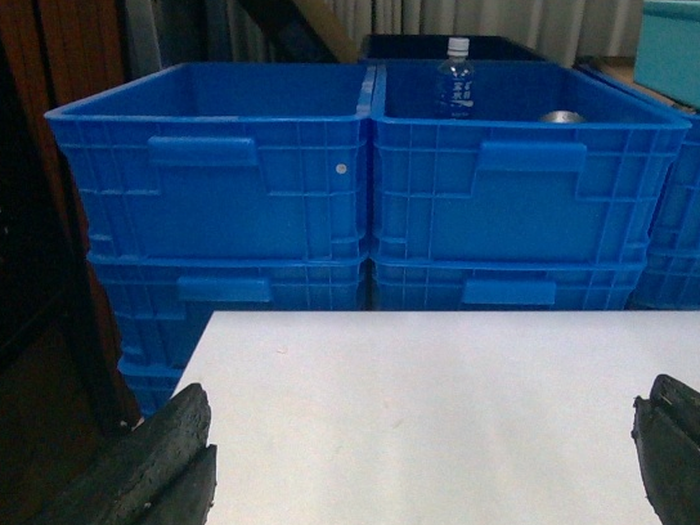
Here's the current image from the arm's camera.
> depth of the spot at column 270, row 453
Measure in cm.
40.6 cm.
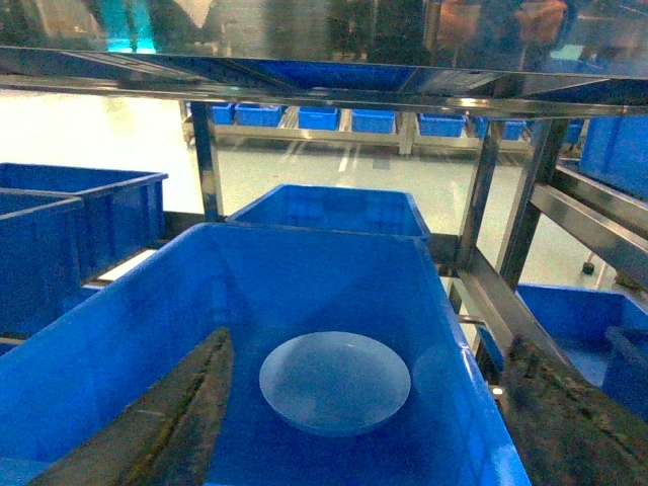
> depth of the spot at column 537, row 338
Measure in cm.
65.2 cm.
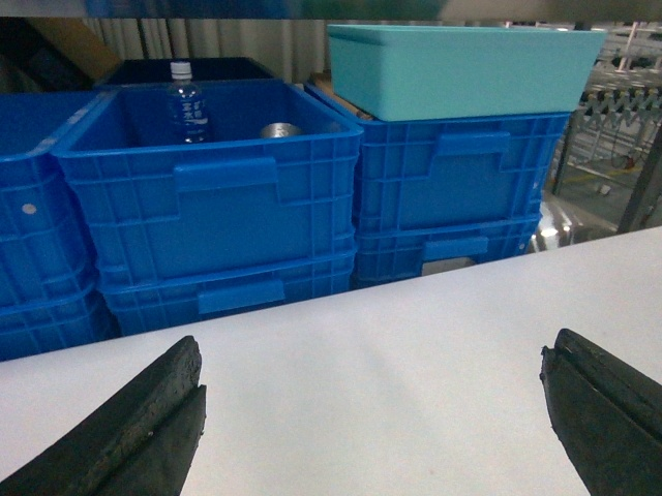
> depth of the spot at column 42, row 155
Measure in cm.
38.4 cm.
